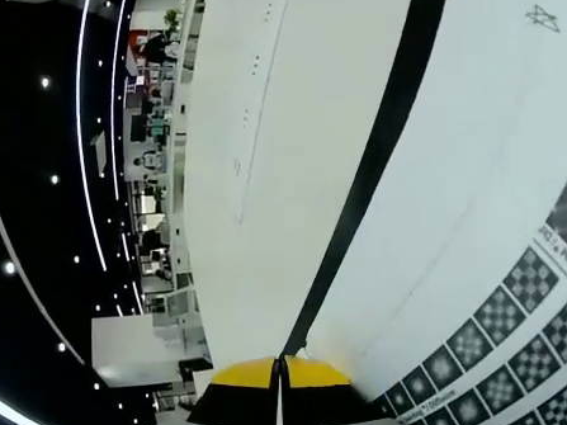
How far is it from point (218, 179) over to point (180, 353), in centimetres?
421.4 cm
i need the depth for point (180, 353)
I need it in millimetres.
3549 mm
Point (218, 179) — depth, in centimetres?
31.3 cm
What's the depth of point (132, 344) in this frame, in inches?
135.5 in
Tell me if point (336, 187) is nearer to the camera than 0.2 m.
yes
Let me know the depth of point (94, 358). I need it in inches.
121.2 in
